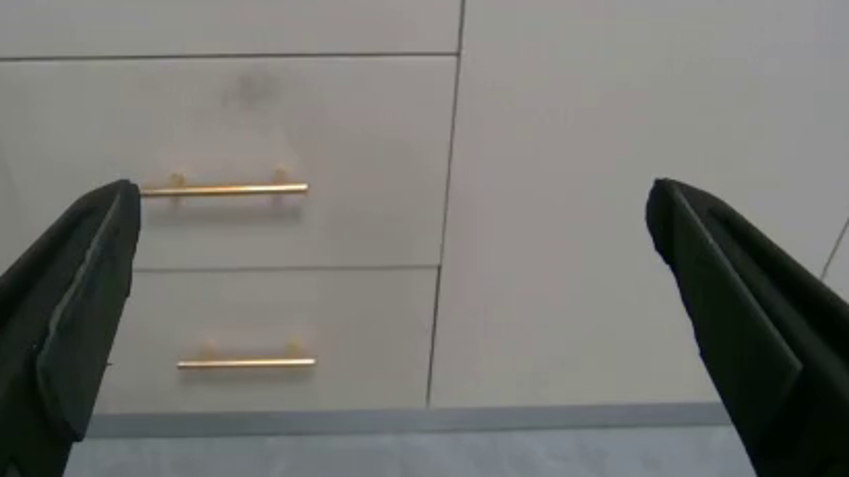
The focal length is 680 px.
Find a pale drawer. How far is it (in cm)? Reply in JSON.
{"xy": [339, 120], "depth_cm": 60.6}
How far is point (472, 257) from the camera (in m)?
0.700
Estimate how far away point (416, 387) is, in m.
0.820
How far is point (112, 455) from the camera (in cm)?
85.3
